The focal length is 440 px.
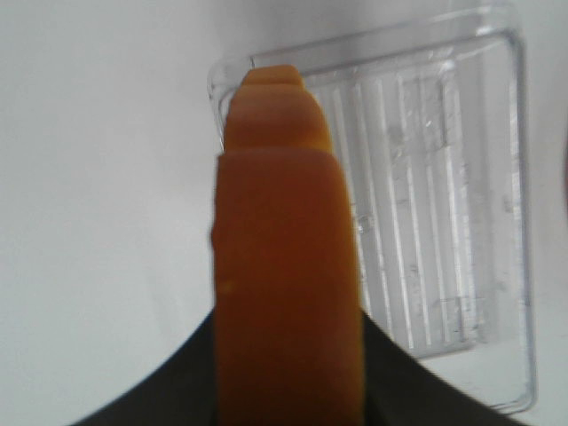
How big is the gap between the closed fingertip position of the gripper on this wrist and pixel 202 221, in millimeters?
127

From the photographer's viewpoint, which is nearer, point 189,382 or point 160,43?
point 189,382

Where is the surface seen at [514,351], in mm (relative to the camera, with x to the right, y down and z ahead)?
(141, 96, 269)

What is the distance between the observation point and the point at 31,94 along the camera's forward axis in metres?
0.22

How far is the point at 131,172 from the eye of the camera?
230mm

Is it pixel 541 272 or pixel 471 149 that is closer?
pixel 471 149

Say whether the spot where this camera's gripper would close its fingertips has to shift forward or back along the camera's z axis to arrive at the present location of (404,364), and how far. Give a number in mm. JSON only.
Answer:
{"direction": "back", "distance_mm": 44}

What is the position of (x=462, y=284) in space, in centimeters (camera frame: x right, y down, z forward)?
(10.5, 5.3, 25.6)

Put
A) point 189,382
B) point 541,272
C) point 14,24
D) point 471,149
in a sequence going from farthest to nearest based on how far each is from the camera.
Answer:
point 541,272, point 471,149, point 14,24, point 189,382

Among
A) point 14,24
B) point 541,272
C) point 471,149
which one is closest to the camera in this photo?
point 14,24

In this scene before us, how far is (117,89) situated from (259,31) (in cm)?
7.6

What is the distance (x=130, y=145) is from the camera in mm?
226

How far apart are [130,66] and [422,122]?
0.494ft

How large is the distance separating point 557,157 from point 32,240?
0.29 meters

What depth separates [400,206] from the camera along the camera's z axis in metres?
0.24

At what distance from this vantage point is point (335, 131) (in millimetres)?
229

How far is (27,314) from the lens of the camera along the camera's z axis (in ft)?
0.81

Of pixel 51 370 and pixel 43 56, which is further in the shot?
pixel 51 370

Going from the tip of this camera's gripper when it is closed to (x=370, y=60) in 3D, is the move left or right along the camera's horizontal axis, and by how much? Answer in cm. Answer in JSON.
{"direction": "right", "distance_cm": 4.4}

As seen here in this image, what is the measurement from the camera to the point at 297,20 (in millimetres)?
213

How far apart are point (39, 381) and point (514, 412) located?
0.29m

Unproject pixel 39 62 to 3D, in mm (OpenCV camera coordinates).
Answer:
(-117, -63, 213)

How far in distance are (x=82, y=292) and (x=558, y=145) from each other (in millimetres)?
272

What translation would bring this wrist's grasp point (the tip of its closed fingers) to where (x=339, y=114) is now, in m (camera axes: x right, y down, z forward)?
(0.030, -0.073, 0.106)

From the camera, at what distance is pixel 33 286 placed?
0.24 m

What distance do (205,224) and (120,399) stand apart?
17.5 cm

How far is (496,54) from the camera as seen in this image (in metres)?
0.22
